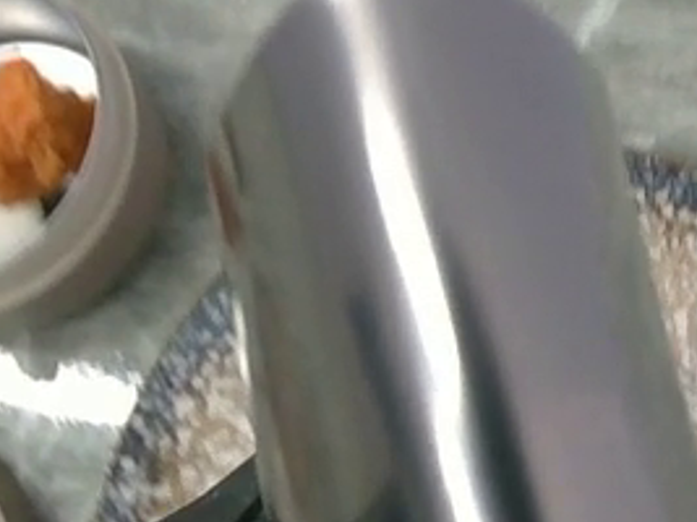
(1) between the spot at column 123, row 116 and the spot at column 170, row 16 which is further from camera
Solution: Farther: the spot at column 170, row 16
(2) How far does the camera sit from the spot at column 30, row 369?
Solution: Its depth is about 36.8 cm.
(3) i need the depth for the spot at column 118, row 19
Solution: Looks like 39.7 cm.
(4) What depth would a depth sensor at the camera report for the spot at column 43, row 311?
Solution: It's 34.3 cm away.
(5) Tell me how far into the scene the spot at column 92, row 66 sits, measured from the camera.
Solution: The depth is 35.0 cm.
